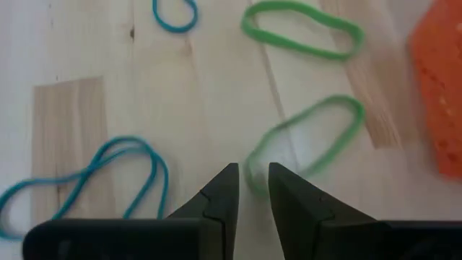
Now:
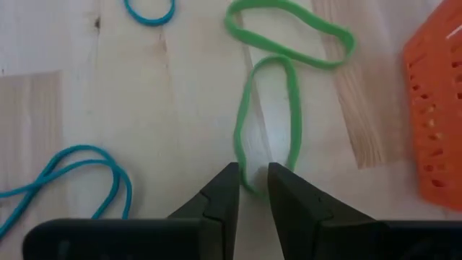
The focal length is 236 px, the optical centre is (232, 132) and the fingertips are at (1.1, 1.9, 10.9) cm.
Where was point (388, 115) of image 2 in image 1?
[400, 100]
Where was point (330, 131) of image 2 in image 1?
[344, 117]
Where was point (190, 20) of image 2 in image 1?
[212, 25]
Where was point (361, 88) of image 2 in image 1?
[371, 75]
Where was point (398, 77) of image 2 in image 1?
[406, 64]
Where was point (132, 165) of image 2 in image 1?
[168, 154]
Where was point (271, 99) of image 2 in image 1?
[289, 91]
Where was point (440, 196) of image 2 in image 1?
[459, 174]
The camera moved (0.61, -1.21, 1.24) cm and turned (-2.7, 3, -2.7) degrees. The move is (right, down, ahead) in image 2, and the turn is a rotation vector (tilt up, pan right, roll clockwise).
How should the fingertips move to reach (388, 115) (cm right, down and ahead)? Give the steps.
Same point in image 1: (400, 100)
Lens distortion: small
With the camera's turn undone = (400, 100) rotated by (2.7, -3, 2.7) degrees = (385, 97)
Shift in y = 97 - 115 = -18 px
Pixels from centre = 97 - 132 = -35 px
Depth = (focal length * move down - pixels from centre * move ahead) / shift = (236 * (-1.21) - (-35) * 1.24) / (-18) = (-285.56 - (-43.4)) / (-18) = -242.16 / (-18) = 13.5 cm
Right of the camera = (x - centre x) * depth / focal length = (388 - 232) * 13.5 / 236 = 8.9 cm
Down from the camera = (y - centre y) * depth / focal length = (115 - 132) * 13.5 / 236 = -1.0 cm
From the fingertips = (right, down, depth) - fingertips = (8.9, -1.0, 13.5) - (1.1, 1.9, 10.9) = (7.8, -2.9, 2.6) cm
If I closed now, would that point be between the fingertips? no
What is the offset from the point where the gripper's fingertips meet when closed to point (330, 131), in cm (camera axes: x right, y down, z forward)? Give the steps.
Same point in image 1: (344, 117)
Lens distortion: small
With the camera's turn undone = (344, 117) rotated by (2.7, -3, 2.7) degrees = (330, 111)
Shift in y = 111 - 131 = -20 px
Pixels from centre = 111 - 132 = -21 px
Depth = (focal length * move down - pixels from centre * move ahead) / shift = (236 * (-1.21) - (-21) * 1.24) / (-20) = (-285.56 - (-26.04)) / (-20) = -259.52 / (-20) = 13.0 cm
Right of the camera = (x - centre x) * depth / focal length = (330 - 232) * 13.0 / 236 = 5.4 cm
Down from the camera = (y - centre y) * depth / focal length = (131 - 132) * 13.0 / 236 = -0.1 cm
From the fingertips = (right, down, depth) - fingertips = (5.4, -0.1, 13.0) - (1.1, 1.9, 10.9) = (4.3, -2.0, 2.1) cm
If I closed now, would that point be between the fingertips? no
